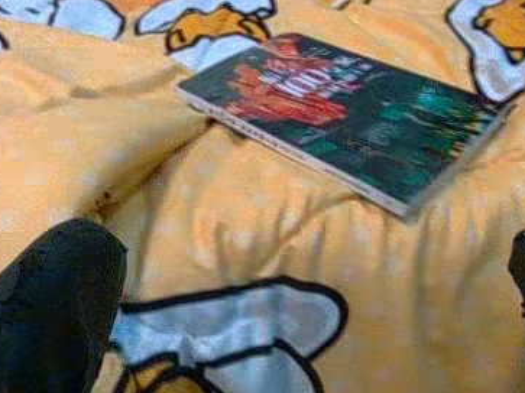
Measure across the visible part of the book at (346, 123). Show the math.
Physical size ≈ 19.6 cm
Opposite edges: (198, 73), (454, 160)
Size in pixels = √((454 − 198)² + (160 − 73)²) = 270 px
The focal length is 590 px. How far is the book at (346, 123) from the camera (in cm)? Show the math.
Depth = focal length × physical size / size in pixels = 590 × 19.6 / 270 = 42.8 cm
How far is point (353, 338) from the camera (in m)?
0.338
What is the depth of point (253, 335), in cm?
32.4
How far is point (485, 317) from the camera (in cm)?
35.6
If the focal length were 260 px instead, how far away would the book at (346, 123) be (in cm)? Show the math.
Depth = focal length × physical size / size in pixels = 260 × 19.6 / 270 = 18.9 cm
